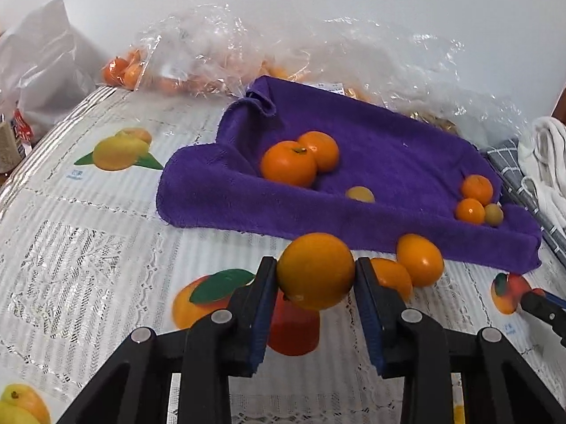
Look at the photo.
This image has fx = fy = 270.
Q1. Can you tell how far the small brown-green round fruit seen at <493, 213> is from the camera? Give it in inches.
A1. Its depth is about 10.3 in.

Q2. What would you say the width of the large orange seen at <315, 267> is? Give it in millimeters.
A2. Close to 33 mm.

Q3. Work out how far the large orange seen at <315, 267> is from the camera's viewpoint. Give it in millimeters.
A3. Estimated at 105 mm.

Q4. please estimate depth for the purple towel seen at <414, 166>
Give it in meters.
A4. 0.317 m from the camera.

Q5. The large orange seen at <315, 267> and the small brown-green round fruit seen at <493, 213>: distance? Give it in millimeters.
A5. It's about 256 mm.

